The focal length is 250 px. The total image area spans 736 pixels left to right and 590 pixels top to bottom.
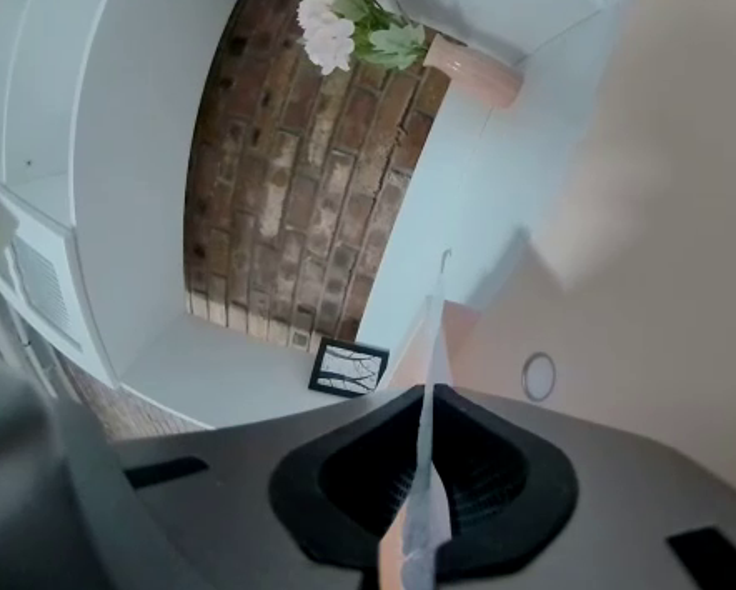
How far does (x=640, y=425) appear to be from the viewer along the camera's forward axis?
5.5 centimetres

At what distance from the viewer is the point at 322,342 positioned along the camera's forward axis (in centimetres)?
56.3

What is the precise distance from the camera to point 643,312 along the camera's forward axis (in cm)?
6.4

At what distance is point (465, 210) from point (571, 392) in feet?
0.938

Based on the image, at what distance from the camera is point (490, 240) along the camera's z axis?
0.227 meters

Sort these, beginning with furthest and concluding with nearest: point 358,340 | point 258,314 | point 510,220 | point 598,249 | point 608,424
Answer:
point 258,314 → point 358,340 → point 510,220 → point 598,249 → point 608,424

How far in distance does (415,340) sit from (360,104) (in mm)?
448

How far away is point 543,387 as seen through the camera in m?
0.116

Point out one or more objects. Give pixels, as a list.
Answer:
- paper (430, 332)

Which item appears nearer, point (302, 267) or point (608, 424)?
point (608, 424)

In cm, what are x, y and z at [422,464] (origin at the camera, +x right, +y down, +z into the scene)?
(2.1, 7.7, 10.2)

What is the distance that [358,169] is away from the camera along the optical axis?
1.534ft

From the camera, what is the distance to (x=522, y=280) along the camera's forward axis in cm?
16.0

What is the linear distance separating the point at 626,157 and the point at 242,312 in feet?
2.538

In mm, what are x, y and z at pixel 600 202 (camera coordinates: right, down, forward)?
(126, -50, 95)

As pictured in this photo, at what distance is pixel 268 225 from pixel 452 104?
1.448 feet

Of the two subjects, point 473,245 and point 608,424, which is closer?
point 608,424

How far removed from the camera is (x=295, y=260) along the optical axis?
58.4 cm
